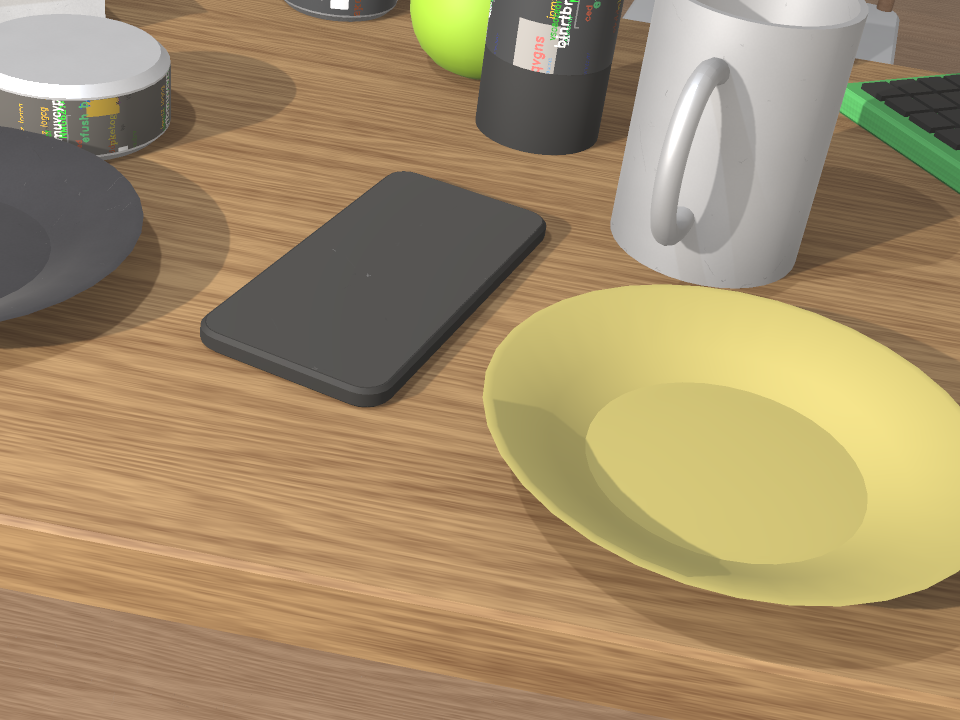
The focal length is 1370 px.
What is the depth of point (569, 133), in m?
0.635
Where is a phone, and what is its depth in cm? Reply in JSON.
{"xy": [375, 288], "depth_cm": 50.8}
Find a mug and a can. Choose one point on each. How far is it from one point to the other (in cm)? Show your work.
Mug: at (736, 137), depth ≈ 51.9 cm
Can: at (84, 82), depth ≈ 56.0 cm
Offset in the image plane ≈ 26.1 cm
Depth offset = 56.0 − 51.9 = 4.1 cm
Straight-line distance = √(offset in the image plane² + depth offset²) = √(26.1² + 4.1²) = 26.4 cm
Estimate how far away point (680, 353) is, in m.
0.495
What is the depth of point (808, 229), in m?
0.609
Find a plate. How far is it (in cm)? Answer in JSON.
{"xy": [732, 443], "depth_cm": 46.3}
